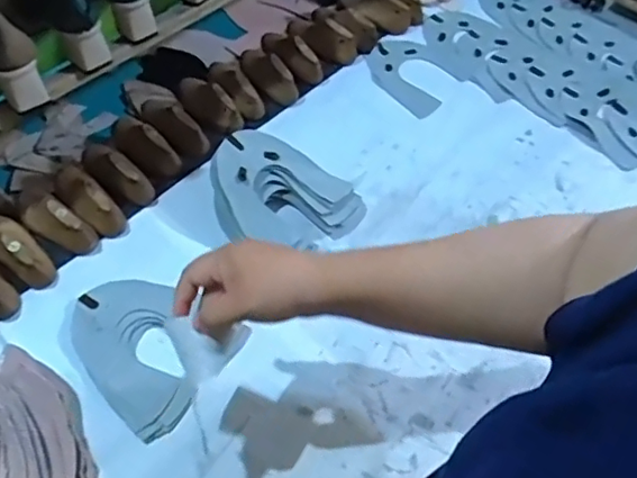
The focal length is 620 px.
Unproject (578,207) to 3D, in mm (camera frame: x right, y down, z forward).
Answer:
(363, -45, 869)

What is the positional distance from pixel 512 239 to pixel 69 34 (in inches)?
25.11

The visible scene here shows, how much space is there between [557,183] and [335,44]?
0.414 meters

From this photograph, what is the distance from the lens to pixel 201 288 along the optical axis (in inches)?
20.99

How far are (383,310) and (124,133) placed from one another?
1.834 feet

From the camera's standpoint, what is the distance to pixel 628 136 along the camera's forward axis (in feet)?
3.027

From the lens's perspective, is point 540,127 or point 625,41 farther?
point 625,41

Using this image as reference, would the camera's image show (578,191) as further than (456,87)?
No

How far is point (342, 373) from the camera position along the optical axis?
72.6 centimetres

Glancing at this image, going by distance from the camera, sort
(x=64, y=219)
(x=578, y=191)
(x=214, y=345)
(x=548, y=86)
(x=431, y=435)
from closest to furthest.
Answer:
(x=214, y=345) < (x=431, y=435) < (x=64, y=219) < (x=578, y=191) < (x=548, y=86)

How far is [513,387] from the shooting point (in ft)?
2.314

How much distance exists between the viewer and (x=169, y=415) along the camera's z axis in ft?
2.258

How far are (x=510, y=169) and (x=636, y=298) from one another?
62.6 centimetres

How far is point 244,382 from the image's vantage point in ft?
2.312

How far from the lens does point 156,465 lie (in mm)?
664

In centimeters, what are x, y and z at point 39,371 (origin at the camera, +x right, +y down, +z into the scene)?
(-30.6, 14.4, 69.9)

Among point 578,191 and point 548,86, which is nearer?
point 578,191

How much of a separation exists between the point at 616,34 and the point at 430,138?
0.425 metres

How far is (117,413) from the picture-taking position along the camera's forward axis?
686 mm

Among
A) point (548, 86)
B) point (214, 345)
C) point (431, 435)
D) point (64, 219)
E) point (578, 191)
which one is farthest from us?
point (548, 86)

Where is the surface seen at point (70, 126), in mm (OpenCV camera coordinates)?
(-444, -202, 1113)

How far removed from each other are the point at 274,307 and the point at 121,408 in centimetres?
28.1

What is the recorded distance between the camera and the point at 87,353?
2.363ft
